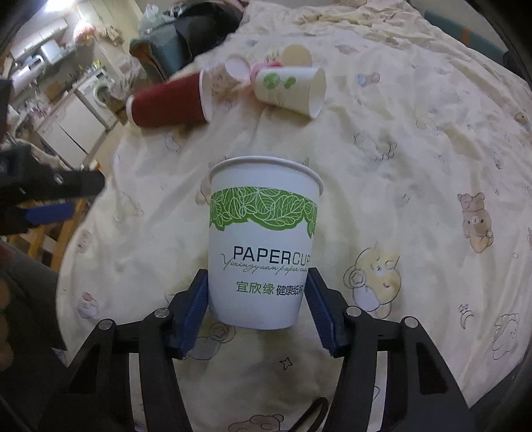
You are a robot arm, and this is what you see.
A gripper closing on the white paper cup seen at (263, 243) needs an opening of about 5.4 centimeters.
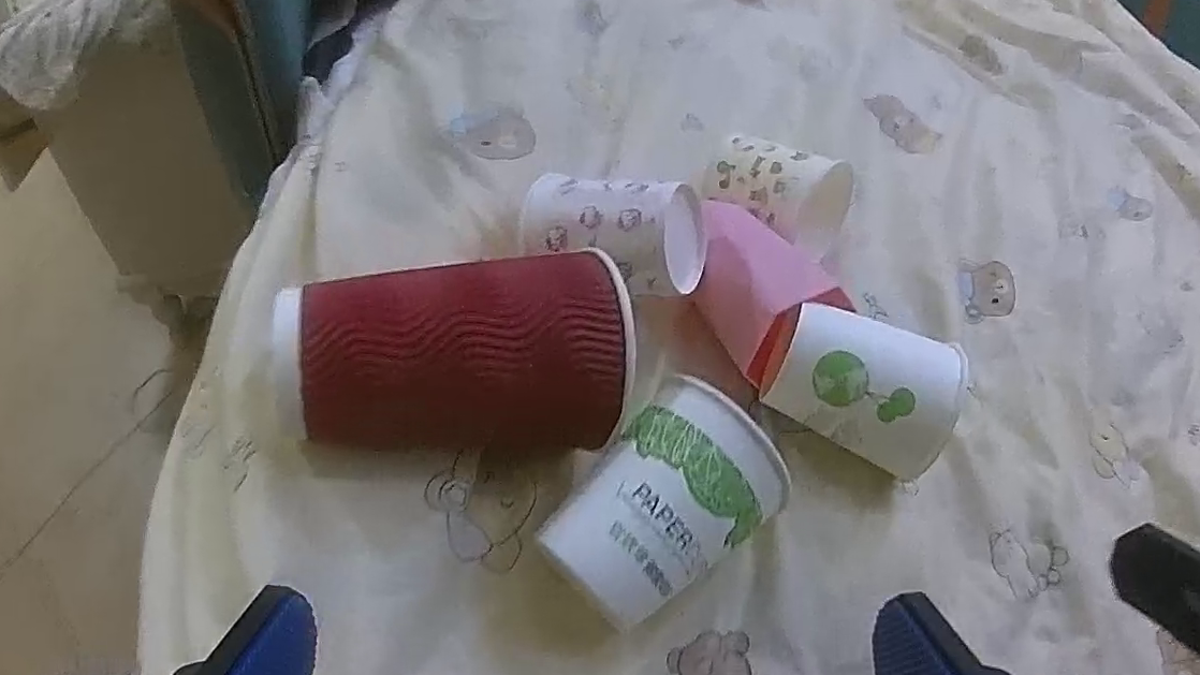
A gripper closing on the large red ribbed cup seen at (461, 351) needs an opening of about 7.1 centimeters.
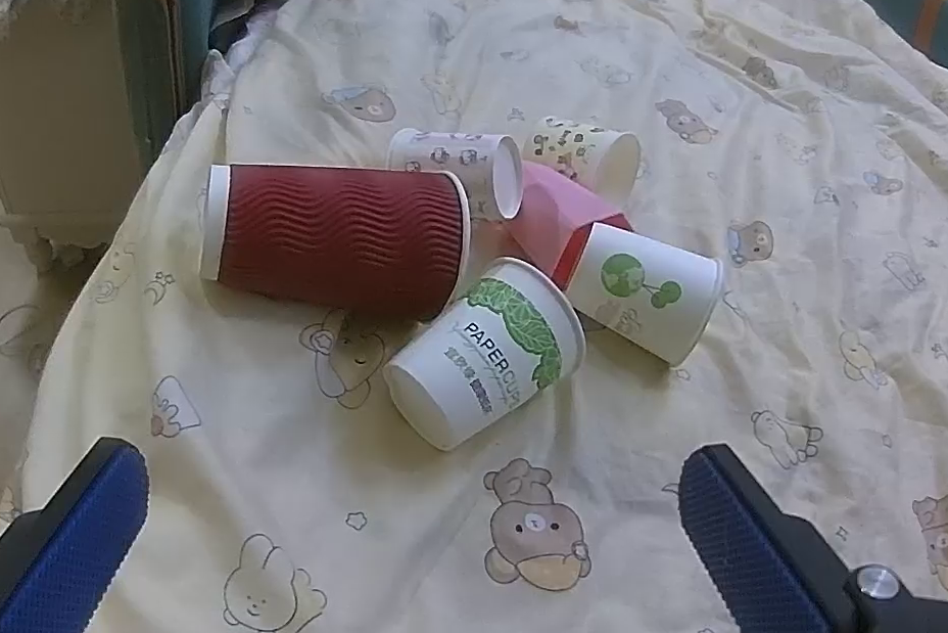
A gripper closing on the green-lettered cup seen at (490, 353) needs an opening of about 5.9 centimeters.
